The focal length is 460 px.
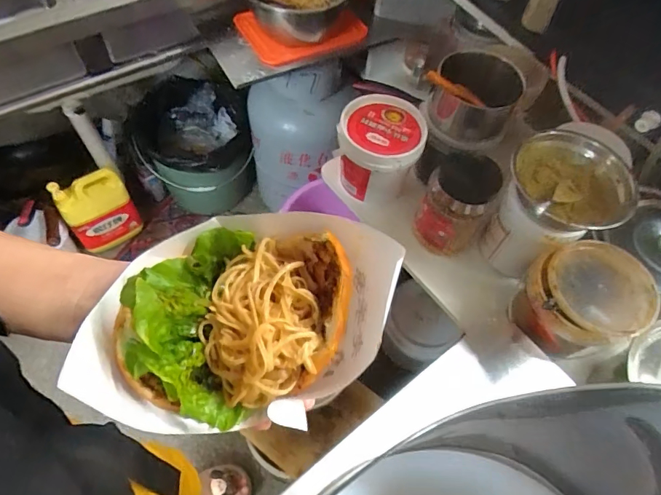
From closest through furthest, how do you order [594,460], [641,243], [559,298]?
[594,460] < [559,298] < [641,243]

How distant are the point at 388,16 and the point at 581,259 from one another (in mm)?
880

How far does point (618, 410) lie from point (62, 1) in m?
1.175

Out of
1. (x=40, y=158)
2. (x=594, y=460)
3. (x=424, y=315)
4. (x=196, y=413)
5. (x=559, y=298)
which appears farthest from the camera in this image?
(x=40, y=158)

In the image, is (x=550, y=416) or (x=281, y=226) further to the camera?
(x=550, y=416)

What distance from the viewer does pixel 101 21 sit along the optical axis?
1.103m

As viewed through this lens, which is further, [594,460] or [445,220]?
[445,220]

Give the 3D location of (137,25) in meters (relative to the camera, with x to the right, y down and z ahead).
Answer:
(-0.464, -0.534, 1.103)

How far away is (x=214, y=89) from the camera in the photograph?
145.6cm

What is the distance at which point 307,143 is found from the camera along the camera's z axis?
3.988 ft

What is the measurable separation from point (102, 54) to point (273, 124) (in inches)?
16.37

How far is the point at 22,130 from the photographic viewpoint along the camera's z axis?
1.369 meters

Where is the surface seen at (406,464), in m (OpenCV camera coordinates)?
(0.083, 0.236, 0.499)

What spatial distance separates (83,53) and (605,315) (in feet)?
3.644

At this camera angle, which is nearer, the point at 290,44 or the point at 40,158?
the point at 290,44

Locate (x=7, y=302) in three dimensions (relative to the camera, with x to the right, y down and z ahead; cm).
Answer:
(-19.4, 3.3, 27.5)

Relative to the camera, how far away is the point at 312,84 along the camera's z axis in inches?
41.94

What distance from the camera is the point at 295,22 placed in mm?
952

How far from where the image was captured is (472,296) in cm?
67.7

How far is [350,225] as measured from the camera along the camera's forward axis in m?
0.242

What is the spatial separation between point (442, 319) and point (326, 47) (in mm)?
771

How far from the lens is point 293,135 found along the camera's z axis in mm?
1201

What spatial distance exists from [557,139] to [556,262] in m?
0.179
